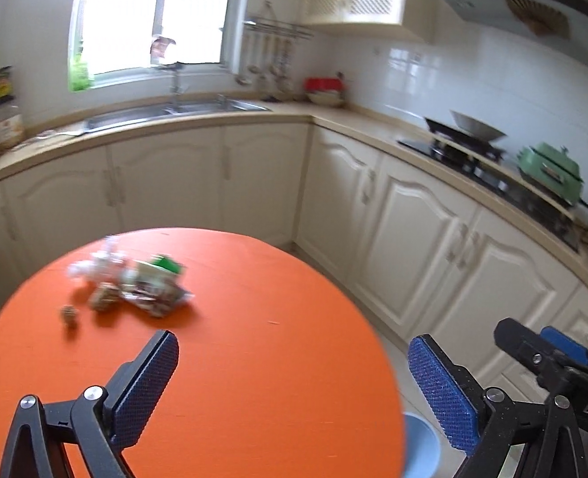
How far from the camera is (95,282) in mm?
365

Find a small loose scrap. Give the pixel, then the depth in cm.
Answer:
[69, 314], 29.8 cm

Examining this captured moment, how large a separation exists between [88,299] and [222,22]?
173.4cm

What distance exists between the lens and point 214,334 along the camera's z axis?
33.7 cm

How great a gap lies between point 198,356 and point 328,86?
1853mm

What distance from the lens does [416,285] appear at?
3.553 ft

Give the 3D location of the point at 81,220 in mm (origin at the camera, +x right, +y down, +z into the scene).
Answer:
(-821, -86, 873)

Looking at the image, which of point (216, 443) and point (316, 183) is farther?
point (316, 183)

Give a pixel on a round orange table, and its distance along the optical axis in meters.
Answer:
[224,390], 0.277 meters

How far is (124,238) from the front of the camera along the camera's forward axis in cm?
47.4

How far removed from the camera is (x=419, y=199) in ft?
3.201

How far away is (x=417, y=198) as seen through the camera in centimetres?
98.1

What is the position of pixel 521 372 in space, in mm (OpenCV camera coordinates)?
(866, 486, 720)

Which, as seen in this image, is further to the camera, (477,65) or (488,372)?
(477,65)

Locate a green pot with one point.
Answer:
(552,171)

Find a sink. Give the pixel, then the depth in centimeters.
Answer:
(175, 111), 106.8 centimeters

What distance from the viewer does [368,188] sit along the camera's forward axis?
115.9 centimetres

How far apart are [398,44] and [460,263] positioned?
51.74 inches

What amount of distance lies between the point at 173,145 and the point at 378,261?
0.986 metres

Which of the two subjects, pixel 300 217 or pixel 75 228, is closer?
pixel 75 228

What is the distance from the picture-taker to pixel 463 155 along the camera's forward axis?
92.3 cm
